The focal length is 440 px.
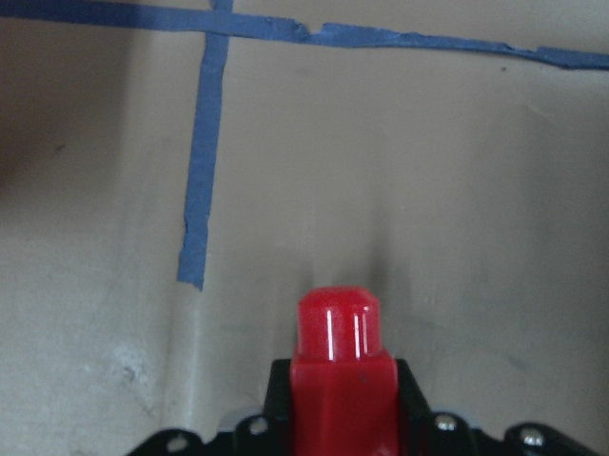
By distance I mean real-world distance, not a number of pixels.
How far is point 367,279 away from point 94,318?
108 mm

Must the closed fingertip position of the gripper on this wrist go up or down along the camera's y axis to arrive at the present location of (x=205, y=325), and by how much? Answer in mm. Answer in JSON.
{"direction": "up", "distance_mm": 19}

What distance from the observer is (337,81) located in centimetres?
18.1

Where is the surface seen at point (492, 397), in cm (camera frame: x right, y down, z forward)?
(7.4, 6.8, 17.6)

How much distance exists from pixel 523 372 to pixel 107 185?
18.2 centimetres

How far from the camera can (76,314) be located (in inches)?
6.74

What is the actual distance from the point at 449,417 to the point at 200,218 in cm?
11.3

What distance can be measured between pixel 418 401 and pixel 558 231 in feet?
0.335

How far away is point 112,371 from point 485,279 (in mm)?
152

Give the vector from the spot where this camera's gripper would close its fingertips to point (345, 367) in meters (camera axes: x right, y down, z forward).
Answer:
(0.000, -0.016, -0.028)

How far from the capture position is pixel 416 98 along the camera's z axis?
0.182 meters

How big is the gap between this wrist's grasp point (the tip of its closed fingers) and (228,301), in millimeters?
53

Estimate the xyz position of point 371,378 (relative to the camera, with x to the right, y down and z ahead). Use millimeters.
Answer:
(19, 45, 131)

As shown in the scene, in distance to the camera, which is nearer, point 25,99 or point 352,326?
point 352,326

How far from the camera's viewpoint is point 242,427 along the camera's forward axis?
0.368 feet

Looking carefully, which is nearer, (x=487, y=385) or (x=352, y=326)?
(x=352, y=326)

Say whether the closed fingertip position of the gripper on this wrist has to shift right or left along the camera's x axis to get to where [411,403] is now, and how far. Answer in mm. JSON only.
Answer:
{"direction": "right", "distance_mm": 18}

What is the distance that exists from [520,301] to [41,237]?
0.630 ft

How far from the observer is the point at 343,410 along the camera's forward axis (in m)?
0.129

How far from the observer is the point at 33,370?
0.556ft

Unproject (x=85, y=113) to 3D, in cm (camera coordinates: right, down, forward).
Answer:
(-8.8, -4.6, 17.6)

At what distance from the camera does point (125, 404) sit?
6.70 inches

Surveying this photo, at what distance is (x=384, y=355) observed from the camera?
0.452 ft

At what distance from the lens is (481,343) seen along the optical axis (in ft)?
0.582
